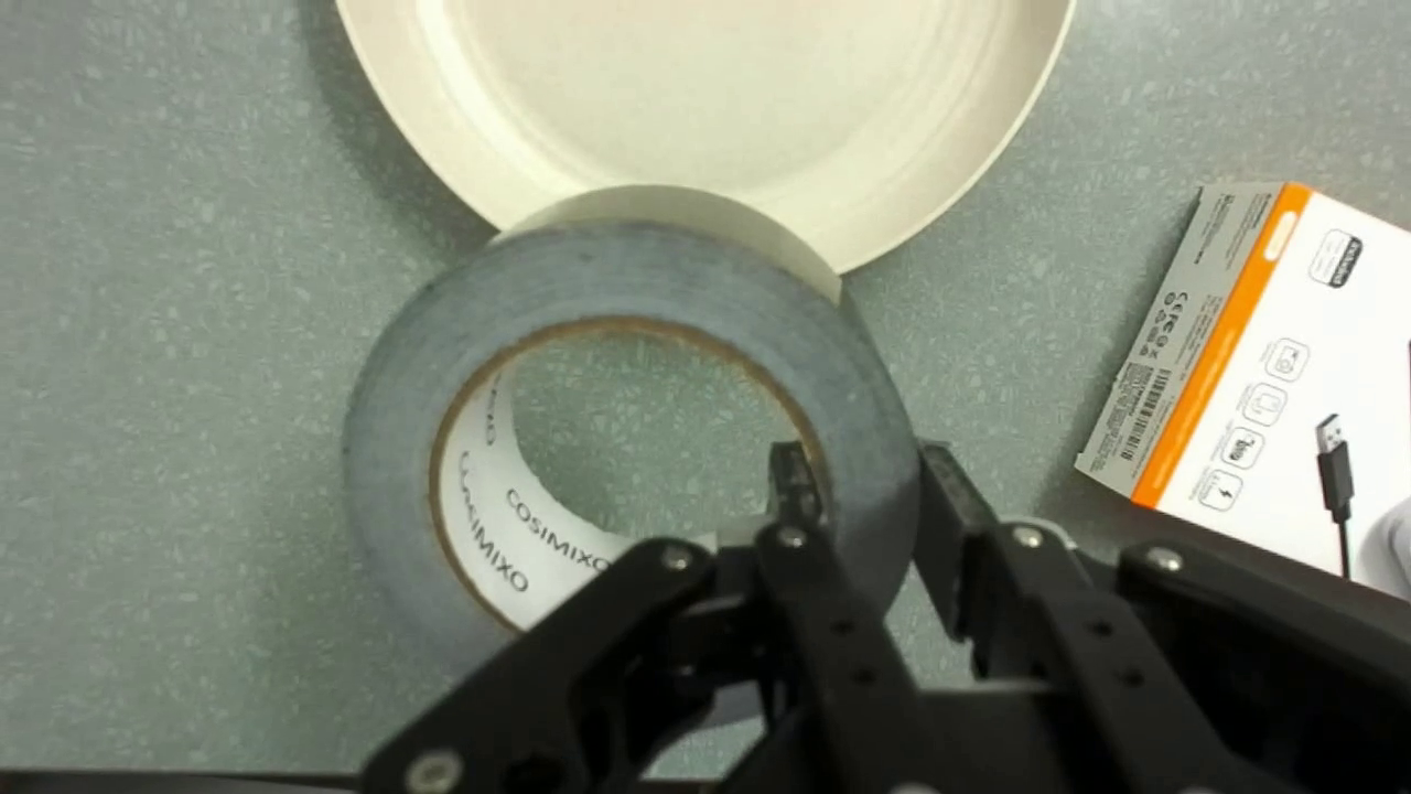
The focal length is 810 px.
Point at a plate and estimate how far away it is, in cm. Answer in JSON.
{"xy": [825, 108], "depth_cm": 30.4}
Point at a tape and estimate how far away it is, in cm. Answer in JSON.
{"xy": [698, 274], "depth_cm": 13.9}
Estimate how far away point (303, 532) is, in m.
0.333
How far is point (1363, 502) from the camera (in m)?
0.310
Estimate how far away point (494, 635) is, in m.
0.165
